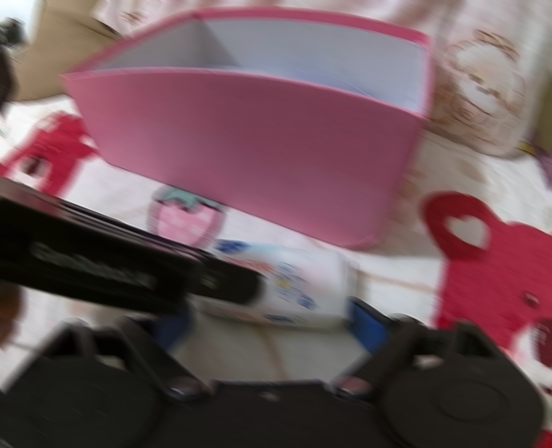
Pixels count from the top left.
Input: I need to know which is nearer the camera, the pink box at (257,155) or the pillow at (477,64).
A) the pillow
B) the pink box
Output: B)
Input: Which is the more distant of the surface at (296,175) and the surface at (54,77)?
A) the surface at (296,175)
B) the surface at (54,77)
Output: B)
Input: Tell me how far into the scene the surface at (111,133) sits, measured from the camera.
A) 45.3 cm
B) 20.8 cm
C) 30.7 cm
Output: B)
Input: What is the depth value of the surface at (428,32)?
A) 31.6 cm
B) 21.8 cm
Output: B)
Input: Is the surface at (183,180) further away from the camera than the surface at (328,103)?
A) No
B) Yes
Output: B)
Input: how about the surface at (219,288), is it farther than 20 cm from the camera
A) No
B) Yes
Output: A)
